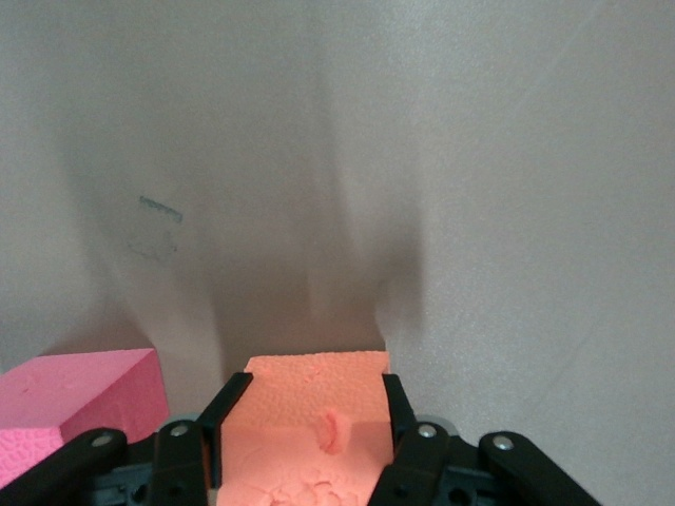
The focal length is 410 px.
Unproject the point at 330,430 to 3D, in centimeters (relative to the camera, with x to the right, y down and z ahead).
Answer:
(-0.3, 5.5, 12.8)

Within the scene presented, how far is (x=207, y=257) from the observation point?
175 mm

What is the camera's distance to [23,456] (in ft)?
0.41

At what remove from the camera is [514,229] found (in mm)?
166

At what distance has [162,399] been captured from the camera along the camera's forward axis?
186mm

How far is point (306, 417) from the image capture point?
0.430 ft

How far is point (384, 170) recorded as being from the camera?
6.48 inches

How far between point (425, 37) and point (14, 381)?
21.2cm

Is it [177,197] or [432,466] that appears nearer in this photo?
[432,466]

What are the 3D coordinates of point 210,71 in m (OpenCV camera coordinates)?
(-0.052, -0.074, 0.161)

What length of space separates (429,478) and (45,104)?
0.20 meters

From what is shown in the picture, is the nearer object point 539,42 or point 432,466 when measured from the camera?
point 432,466

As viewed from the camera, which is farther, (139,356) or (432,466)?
(139,356)

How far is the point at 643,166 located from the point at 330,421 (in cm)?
15.4

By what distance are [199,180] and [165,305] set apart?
0.188 feet

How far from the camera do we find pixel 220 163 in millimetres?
167

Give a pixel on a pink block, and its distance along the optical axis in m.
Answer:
(74, 406), 0.137 m

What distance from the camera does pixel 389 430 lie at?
0.13 metres
